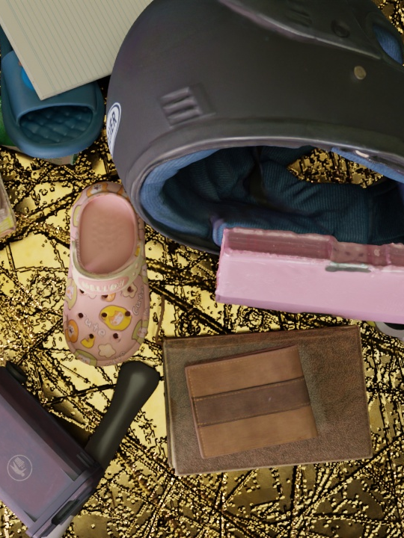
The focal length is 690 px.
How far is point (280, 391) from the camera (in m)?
0.714
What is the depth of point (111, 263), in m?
0.670
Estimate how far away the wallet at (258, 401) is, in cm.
70.0
